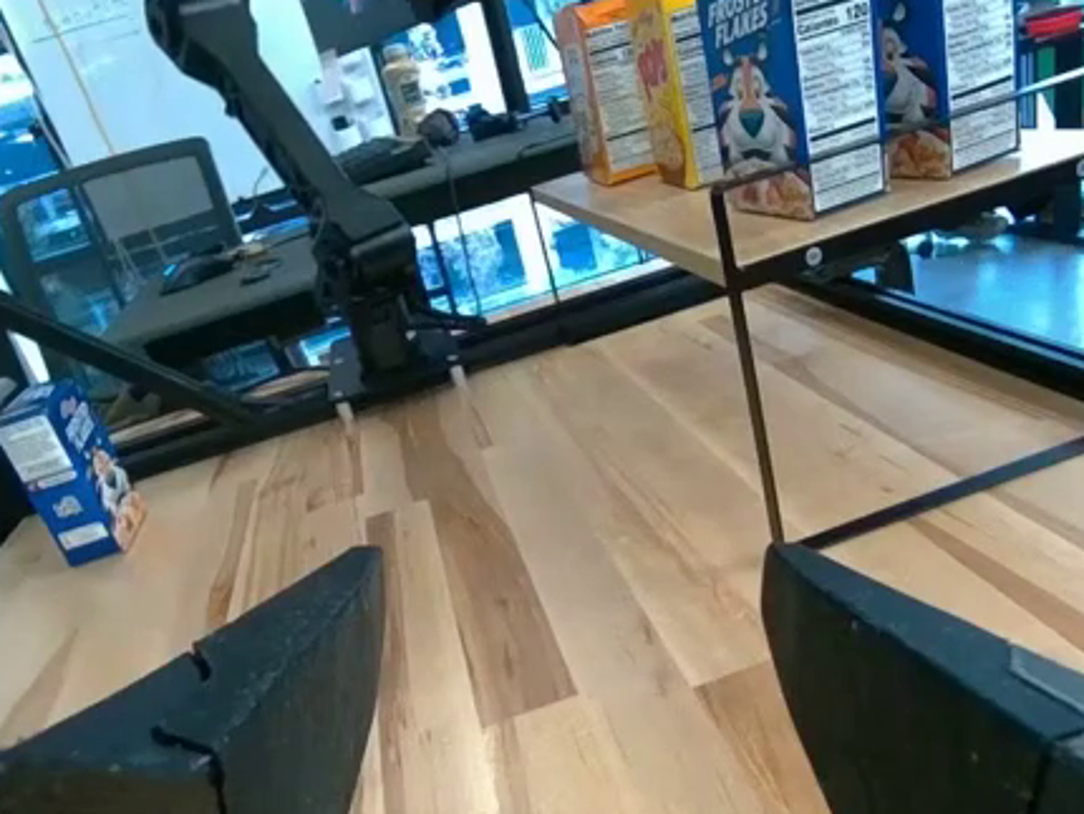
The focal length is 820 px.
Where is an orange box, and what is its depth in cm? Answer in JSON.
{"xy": [596, 21], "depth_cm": 55.7}
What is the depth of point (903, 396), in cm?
51.0
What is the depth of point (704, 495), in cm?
47.0
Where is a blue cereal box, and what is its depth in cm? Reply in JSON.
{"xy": [790, 66], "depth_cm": 34.5}
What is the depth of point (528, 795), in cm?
30.9
